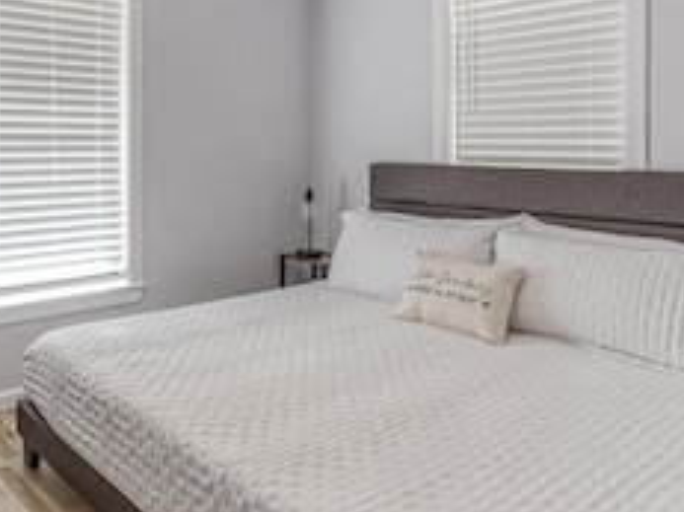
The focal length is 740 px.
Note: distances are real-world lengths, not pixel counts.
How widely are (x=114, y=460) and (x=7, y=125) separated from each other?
5.53 ft

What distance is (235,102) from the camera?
13.2 feet

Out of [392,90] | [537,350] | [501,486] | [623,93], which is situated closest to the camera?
[501,486]

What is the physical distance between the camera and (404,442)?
1995 millimetres

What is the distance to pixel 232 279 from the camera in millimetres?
4182

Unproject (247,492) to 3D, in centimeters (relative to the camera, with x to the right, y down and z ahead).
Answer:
(-23, 51, 175)

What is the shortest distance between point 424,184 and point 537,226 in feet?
2.31

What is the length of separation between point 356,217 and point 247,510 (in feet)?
6.90

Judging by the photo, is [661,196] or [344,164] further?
[344,164]

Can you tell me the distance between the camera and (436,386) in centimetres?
239

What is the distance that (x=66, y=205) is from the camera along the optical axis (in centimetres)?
337

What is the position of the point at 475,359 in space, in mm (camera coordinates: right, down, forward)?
(391, 305, 2638)

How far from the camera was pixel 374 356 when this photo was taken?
2610mm

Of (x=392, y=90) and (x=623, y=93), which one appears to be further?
(x=392, y=90)

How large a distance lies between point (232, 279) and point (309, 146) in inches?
37.8

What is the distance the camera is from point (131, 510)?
215 centimetres

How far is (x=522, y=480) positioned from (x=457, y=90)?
2.33 metres

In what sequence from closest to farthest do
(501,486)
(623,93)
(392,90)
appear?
(501,486)
(623,93)
(392,90)

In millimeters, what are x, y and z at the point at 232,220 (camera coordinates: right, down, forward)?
(-639, -216, 4117)

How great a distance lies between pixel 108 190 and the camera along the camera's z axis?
354cm

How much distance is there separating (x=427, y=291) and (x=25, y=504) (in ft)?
5.35

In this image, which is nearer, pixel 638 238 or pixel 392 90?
pixel 638 238

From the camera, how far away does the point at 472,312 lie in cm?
288
